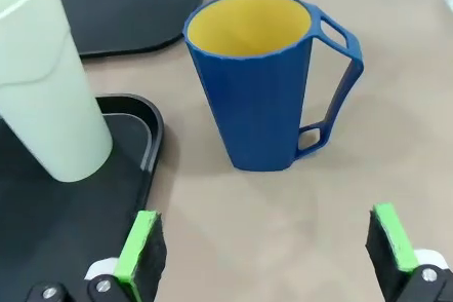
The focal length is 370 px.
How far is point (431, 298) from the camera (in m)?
0.081
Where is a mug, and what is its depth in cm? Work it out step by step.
Pixel: (266, 92)
Opposite edges: (207, 100), (359, 42)
Span in pixels = sqrt((359 - 207)^2 + (100 - 42)^2) = 163 px
Physical span ≈ 10.1 cm
Depth = focal length * physical span / span in pixels = 370 * 10.1 / 163 = 22.9 cm
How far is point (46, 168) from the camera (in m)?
0.277
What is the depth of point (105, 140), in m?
0.294
